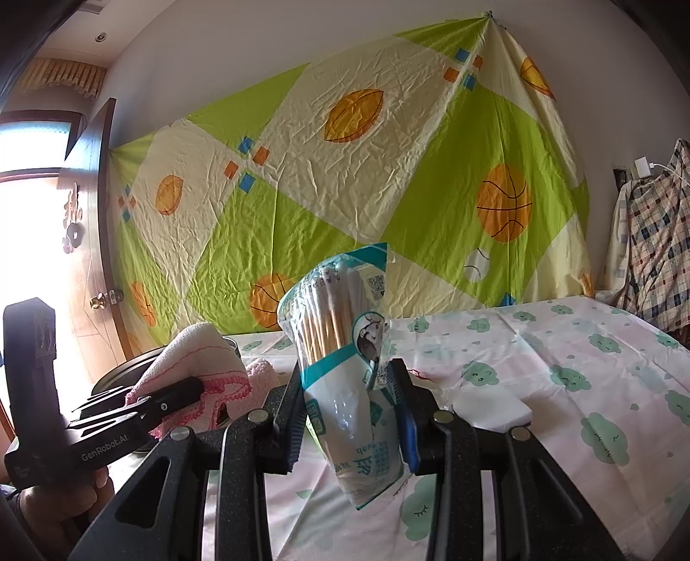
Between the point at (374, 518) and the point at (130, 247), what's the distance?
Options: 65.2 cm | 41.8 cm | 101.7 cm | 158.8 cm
101.7 cm
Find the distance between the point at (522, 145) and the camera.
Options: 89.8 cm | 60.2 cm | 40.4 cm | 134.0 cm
40.4 cm
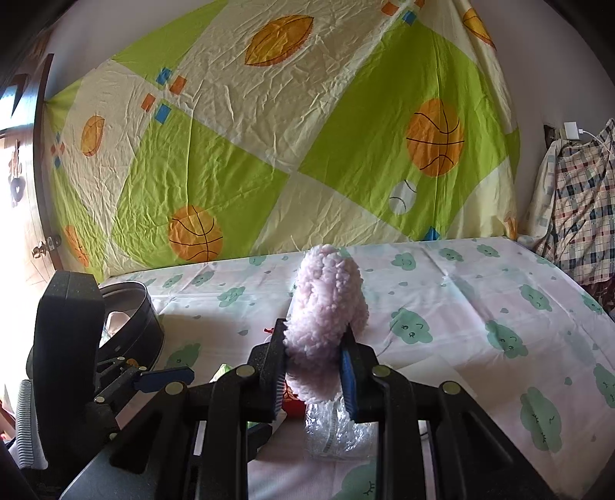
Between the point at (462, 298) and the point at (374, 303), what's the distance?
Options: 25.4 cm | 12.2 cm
12.2 cm
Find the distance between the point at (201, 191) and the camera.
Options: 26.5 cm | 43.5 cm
43.5 cm
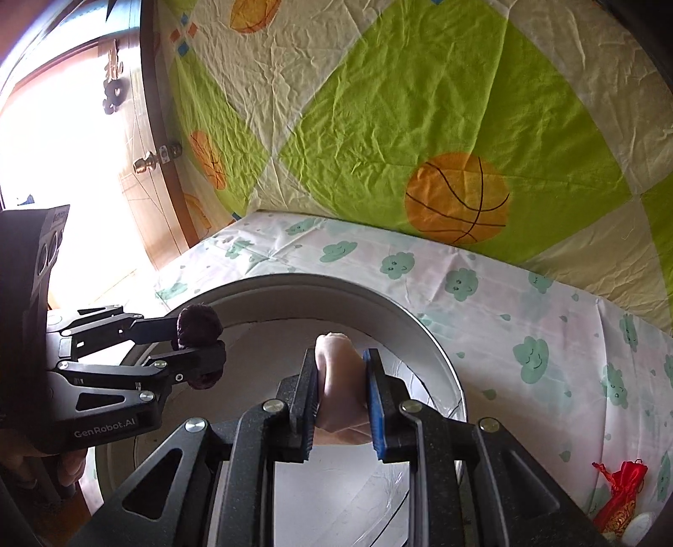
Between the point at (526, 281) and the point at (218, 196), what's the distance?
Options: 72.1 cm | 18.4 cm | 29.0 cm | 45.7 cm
72.1 cm
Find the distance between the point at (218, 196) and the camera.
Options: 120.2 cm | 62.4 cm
62.4 cm
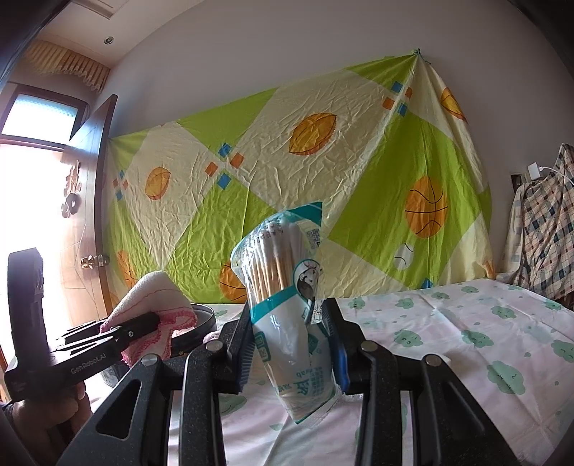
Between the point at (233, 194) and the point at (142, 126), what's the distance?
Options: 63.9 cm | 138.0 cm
63.9 cm
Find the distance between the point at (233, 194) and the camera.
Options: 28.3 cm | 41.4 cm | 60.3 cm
60.3 cm
